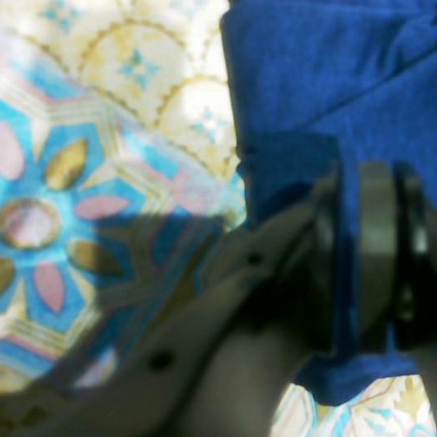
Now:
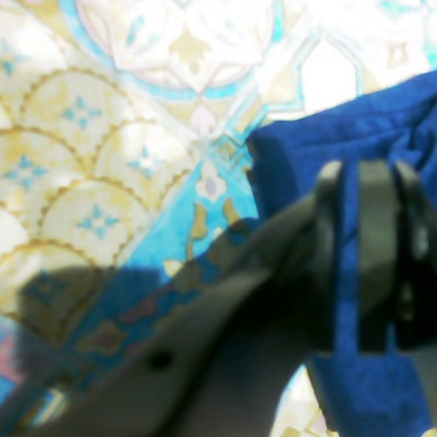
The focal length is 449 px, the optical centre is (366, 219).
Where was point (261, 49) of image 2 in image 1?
out of view
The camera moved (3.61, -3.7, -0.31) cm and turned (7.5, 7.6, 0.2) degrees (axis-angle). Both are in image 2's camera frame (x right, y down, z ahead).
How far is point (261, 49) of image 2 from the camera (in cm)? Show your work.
Match in image 1: out of view, so can't triangulate
Depth by eye: about 19.2 cm
